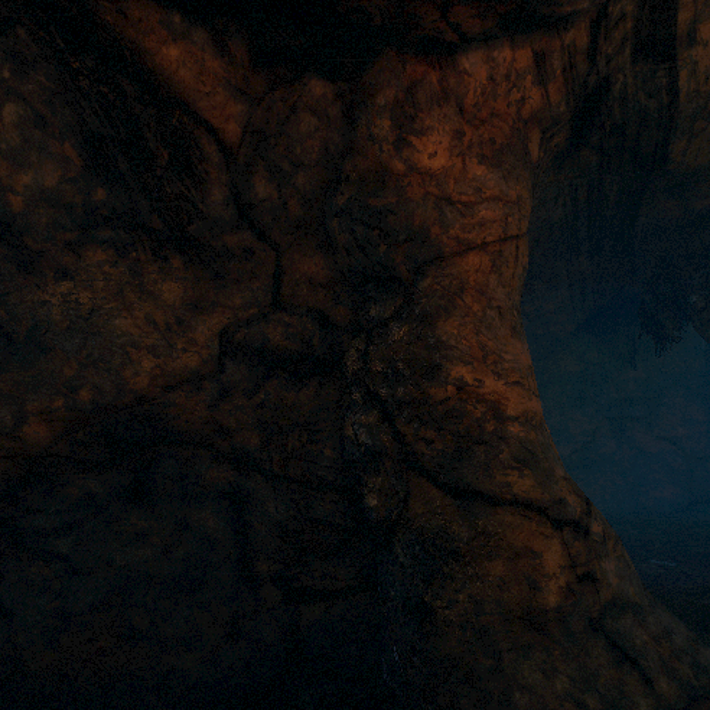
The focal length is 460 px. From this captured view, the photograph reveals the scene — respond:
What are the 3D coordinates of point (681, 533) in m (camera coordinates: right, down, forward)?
(5.99, 3.33, 8.84)

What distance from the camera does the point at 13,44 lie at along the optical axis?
327cm

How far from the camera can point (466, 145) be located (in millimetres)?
3985

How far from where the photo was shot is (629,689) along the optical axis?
3.03 metres

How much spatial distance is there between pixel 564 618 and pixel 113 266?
4.58m

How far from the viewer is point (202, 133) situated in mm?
3664

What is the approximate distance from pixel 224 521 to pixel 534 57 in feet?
15.8

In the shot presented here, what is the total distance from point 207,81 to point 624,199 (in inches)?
228

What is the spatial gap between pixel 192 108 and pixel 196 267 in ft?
4.03

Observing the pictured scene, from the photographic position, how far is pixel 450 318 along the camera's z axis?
12.5 feet

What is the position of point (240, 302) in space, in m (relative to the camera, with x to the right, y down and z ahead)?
(-1.13, -0.50, 4.43)

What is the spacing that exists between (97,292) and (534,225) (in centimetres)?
593

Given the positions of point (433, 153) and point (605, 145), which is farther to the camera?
point (605, 145)

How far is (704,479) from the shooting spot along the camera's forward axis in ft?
39.5

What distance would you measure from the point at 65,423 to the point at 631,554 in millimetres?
7937

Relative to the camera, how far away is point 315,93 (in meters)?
4.03

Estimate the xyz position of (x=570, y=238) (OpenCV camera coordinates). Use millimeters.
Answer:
(3470, -1857, 8049)

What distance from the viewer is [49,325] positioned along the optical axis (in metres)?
3.84

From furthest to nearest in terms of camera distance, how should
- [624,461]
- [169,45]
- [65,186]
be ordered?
[624,461]
[65,186]
[169,45]

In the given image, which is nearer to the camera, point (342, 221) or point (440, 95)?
point (440, 95)

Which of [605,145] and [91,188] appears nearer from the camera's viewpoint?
[91,188]

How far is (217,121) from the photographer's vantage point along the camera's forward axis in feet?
12.1

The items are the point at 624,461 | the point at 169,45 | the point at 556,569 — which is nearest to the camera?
the point at 556,569
